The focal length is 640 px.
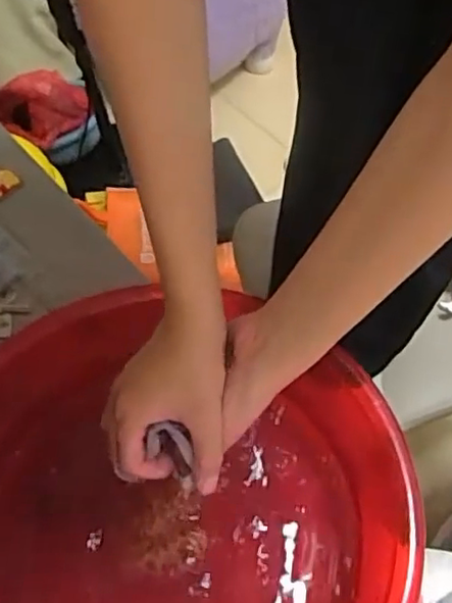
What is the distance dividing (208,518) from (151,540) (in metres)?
0.05

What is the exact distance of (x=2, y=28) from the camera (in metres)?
1.60

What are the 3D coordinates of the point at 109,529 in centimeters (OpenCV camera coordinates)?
(-9.2, 18.4, 51.9)

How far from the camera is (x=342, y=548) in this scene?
48.8 cm

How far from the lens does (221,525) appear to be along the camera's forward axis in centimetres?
50.6

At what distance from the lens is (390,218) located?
1.001ft

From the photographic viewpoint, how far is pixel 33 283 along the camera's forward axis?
658 mm

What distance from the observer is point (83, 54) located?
1316mm

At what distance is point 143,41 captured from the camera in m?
0.32

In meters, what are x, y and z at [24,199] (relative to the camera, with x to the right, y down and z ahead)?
(-0.219, -0.112, 0.725)

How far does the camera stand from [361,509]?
501mm

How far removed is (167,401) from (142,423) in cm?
2.3

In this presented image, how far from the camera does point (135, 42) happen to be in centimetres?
31.9

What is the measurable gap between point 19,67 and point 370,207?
152.5cm

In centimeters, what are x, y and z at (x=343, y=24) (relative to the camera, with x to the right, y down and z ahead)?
(9.9, -22.9, 52.6)
